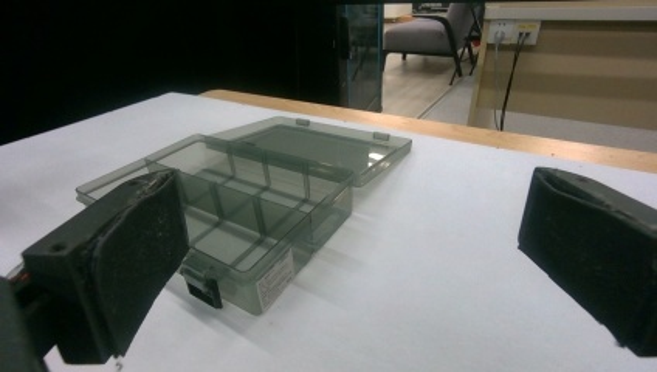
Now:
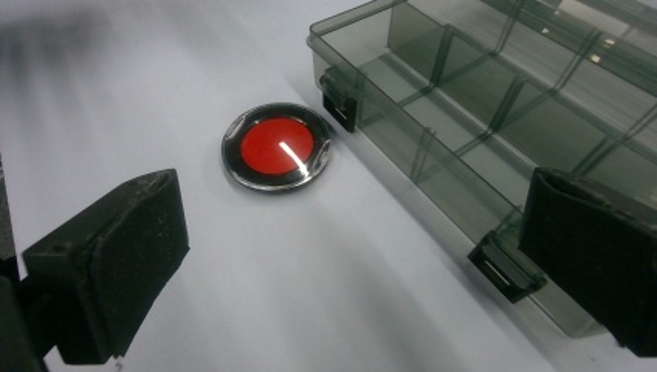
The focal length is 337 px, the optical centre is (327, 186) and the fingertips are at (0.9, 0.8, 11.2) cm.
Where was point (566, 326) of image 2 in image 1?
[254, 310]
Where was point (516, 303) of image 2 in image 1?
[223, 309]
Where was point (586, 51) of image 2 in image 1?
[265, 160]
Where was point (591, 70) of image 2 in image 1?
[274, 168]
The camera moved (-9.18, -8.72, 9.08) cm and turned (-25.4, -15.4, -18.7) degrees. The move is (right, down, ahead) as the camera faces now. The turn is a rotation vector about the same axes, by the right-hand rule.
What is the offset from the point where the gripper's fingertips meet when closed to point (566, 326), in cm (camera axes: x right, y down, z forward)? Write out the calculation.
Same point in image 1: (254, 310)
Lens distortion: small
With the camera's turn undone = (254, 310) rotated by (25.4, 15.4, 18.7) degrees = (337, 143)
Disparity in x = 337 − 566 = -229 px
Pixels from centre = 337 − 327 = 10 px
Depth = (focal length × move right − pixels from centre × move ahead) ÷ disparity = (337 × (-9.18) − 10 × 9.08) ÷ (-229) = (-3093.66 − 90.8) ÷ (-229) = -3184.46 ÷ (-229) = 13.9 cm
Right of the camera = (x − centre x) × depth ÷ focal length = (566 − 327) × 13.9 ÷ 337 = 9.9 cm
Down from the camera = (y − centre y) × depth ÷ focal length = (326 − 186) × 13.9 ÷ 337 = 5.8 cm
Offset = (right, down, depth) − fingertips = (9.9, 5.8, 13.9) − (0.9, 0.8, 11.2) = (9.0, 5.0, 2.7) cm
Between the fingers? no
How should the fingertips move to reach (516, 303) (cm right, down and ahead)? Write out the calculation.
Same point in image 1: (223, 309)
Lens distortion: small
With the camera's turn undone = (223, 309) rotated by (25.4, 15.4, 18.7) degrees = (312, 132)
Disparity in x = 312 − 516 = -204 px
Pixels from centre = 312 − 327 = -15 px
Depth = (focal length × move right − pixels from centre × move ahead) ÷ disparity = (337 × (-9.18) − (-15) × 9.08) ÷ (-204) = (-3093.66 − (-136.2)) ÷ (-204) = -2957.46 ÷ (-204) = 14.5 cm
Right of the camera = (x − centre x) × depth ÷ focal length = (516 − 327) × 14.5 ÷ 337 = 8.1 cm
Down from the camera = (y − centre y) × depth ÷ focal length = (303 − 186) × 14.5 ÷ 337 = 5.0 cm
Offset = (right, down, depth) − fingertips = (8.1, 5.0, 14.5) − (0.9, 0.8, 11.2) = (7.2, 4.2, 3.3) cm
Between the fingers? no
